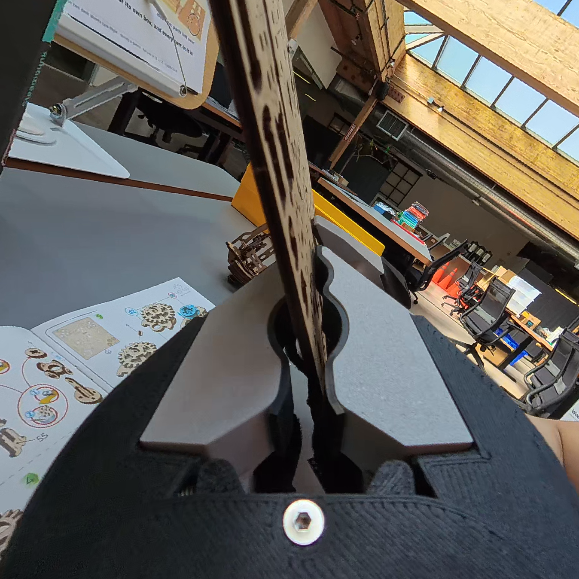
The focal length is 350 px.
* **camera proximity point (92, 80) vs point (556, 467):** Point (556, 467).
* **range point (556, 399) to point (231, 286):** 267.3 centimeters.
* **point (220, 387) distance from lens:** 7.7 centimeters.
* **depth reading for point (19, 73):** 23.0 centimeters.
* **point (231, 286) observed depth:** 41.0 centimeters.
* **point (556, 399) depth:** 219.1 centimeters.
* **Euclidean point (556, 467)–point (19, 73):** 32.4 centimeters.
